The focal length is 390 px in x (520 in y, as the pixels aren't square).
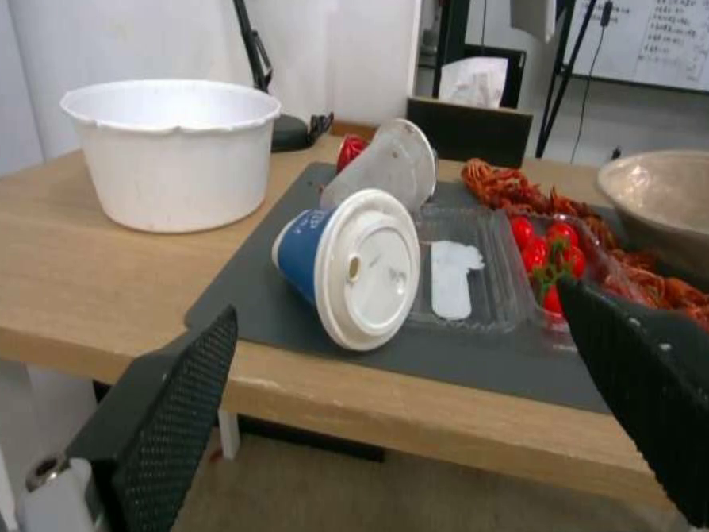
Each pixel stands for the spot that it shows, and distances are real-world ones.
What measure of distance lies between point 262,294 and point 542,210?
375 millimetres

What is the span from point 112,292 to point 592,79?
8.724ft

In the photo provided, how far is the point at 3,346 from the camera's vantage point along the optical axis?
288 mm

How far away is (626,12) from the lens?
210.7 centimetres

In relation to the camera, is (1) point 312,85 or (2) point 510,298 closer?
(2) point 510,298

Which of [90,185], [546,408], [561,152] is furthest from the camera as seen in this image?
[561,152]

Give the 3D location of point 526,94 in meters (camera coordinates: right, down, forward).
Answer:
(1.103, -0.821, 2.451)

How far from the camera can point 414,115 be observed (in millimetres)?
699

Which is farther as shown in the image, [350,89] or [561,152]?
[561,152]

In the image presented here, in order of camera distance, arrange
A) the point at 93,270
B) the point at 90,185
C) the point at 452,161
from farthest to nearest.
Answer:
1. the point at 452,161
2. the point at 90,185
3. the point at 93,270

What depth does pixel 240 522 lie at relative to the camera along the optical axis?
103.4 centimetres

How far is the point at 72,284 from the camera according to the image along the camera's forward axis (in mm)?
331

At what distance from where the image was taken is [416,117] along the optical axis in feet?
2.29

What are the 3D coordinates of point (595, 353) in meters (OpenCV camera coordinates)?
(0.062, 0.017, 0.098)

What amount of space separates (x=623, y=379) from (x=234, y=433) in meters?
1.23

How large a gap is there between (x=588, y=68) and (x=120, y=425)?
2733mm

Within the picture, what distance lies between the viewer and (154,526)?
75 millimetres

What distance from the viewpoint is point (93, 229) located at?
1.348 feet

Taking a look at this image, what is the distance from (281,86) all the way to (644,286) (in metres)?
0.71

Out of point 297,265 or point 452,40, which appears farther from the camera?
point 452,40

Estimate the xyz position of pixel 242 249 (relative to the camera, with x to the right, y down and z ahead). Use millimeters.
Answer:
(-114, -12, 394)

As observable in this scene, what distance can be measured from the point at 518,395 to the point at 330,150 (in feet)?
1.71

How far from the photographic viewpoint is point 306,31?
79.0cm
